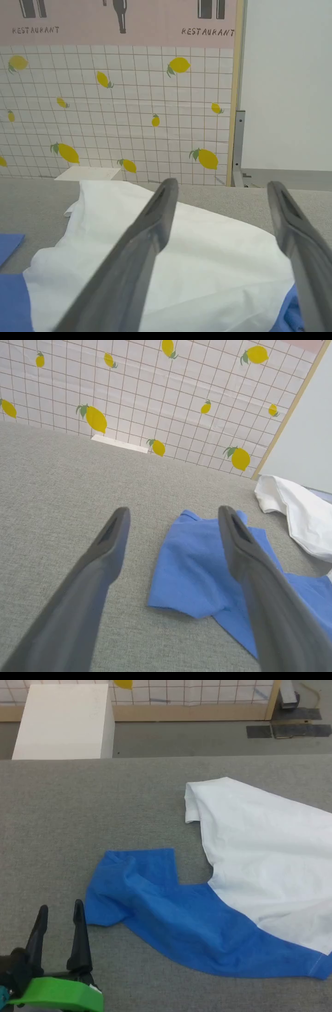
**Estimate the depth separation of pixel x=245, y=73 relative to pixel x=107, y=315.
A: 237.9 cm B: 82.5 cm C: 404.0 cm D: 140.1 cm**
B

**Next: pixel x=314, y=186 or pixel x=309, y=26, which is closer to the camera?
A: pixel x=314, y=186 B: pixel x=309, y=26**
B

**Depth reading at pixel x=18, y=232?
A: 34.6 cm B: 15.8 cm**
A

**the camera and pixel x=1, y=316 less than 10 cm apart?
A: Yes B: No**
B

